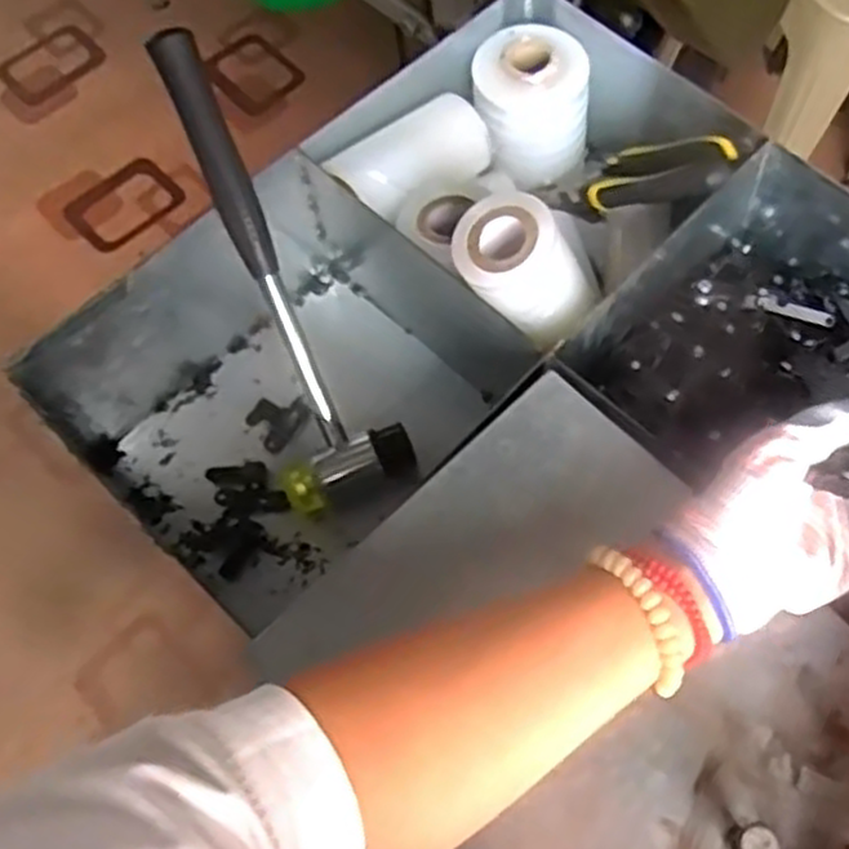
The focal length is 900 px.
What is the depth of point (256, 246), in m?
0.506
